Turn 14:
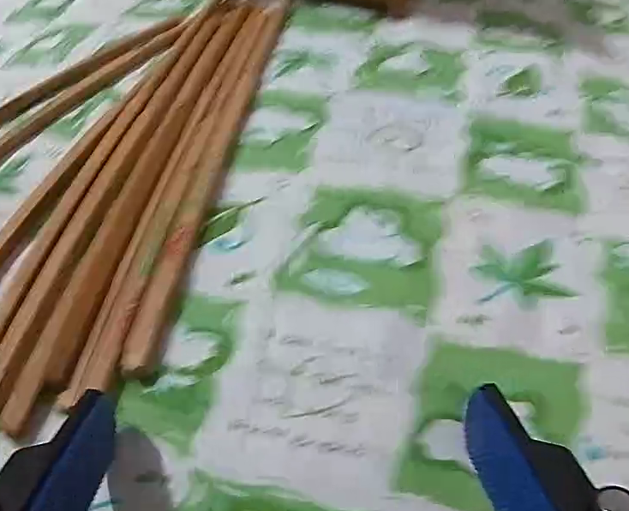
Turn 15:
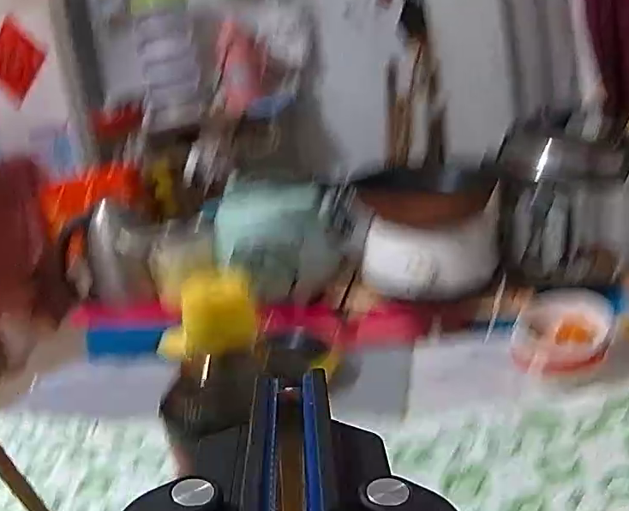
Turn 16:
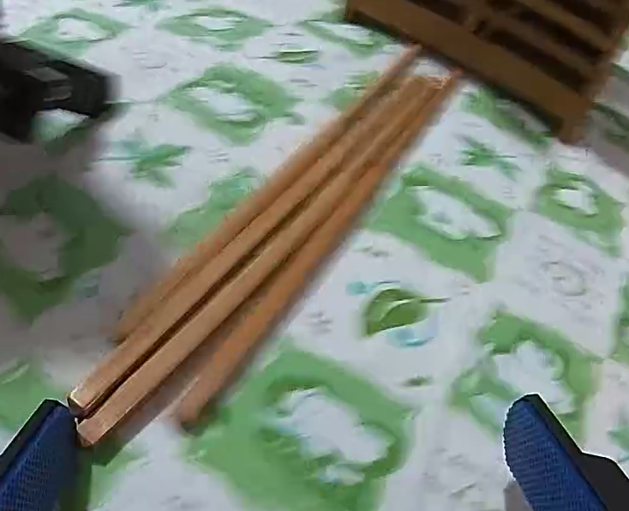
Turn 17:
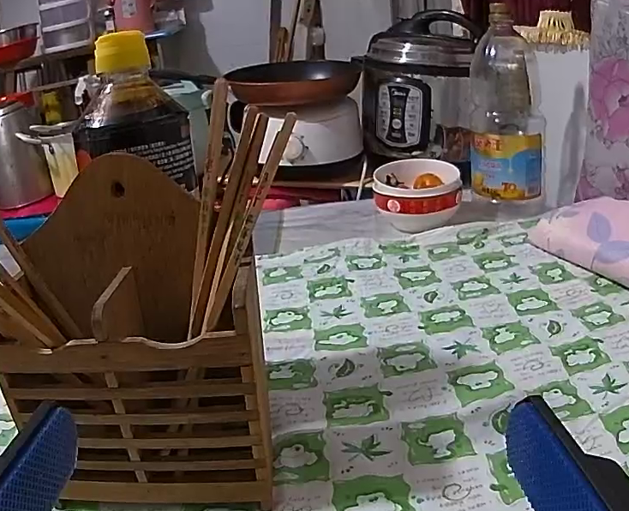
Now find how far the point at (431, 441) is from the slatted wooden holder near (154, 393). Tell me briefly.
17.7cm or so.
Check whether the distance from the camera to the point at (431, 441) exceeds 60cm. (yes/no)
no
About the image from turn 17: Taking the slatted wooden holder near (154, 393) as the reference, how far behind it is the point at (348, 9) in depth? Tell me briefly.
The point at (348, 9) is 185.9cm farther back.
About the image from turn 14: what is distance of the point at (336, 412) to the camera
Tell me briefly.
The depth is 12.2cm.
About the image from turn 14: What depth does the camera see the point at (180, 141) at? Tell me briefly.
Looks like 18.2cm.
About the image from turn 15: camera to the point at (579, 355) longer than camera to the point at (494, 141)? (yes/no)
no
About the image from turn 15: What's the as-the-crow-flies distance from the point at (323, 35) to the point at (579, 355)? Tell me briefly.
Around 203.9cm, point to point.
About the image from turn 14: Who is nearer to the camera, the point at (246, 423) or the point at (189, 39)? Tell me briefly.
The nearer one is the point at (246, 423).
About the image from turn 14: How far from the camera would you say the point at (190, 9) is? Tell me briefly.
Roughly 25.4cm from the viewpoint.
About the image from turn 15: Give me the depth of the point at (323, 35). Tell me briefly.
The depth is 222.2cm.
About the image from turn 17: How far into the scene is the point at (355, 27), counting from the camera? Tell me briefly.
214.1cm from the camera.
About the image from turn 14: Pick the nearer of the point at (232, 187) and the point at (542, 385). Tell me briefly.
Pretty sure it's the point at (542, 385).
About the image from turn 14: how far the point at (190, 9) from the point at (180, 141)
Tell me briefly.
approx 11.6cm
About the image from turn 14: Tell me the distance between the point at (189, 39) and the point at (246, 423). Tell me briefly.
Around 18.0cm, point to point.
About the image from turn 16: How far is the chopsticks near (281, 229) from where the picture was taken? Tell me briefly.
Somewhere near 16.3cm.
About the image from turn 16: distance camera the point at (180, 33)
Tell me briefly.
Approximately 22.8cm.
